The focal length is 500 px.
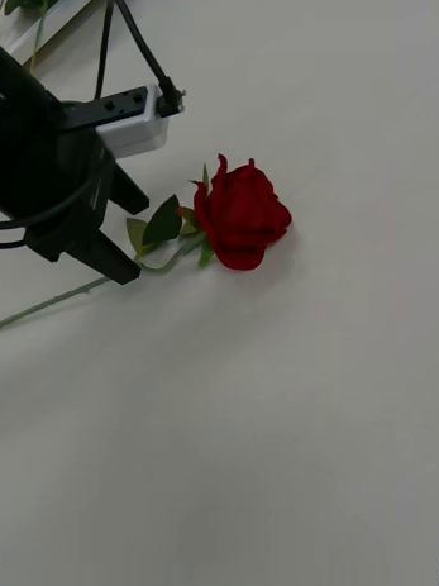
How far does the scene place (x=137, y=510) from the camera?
1.236 feet

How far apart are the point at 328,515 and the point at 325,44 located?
0.43 meters

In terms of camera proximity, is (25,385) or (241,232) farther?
(25,385)

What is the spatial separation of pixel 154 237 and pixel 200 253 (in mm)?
46

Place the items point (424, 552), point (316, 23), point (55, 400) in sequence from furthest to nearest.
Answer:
point (316, 23) > point (55, 400) > point (424, 552)

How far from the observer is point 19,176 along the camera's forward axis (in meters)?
0.33

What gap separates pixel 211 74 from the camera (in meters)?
0.54

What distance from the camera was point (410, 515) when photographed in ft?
1.02

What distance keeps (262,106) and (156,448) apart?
1.106ft

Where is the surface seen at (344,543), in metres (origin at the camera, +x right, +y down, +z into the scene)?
(0.083, 0.165, 0.319)

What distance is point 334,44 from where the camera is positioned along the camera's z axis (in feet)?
1.63

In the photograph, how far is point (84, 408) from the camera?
0.43 meters

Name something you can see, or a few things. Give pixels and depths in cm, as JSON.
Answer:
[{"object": "rose", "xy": [242, 213], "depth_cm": 38.7}]

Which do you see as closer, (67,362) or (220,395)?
(220,395)

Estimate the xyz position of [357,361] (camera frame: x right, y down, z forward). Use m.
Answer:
(0.101, 0.050, 0.365)

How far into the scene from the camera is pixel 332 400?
360mm

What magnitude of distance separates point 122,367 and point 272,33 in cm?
37.8

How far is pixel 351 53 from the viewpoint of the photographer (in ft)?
1.59
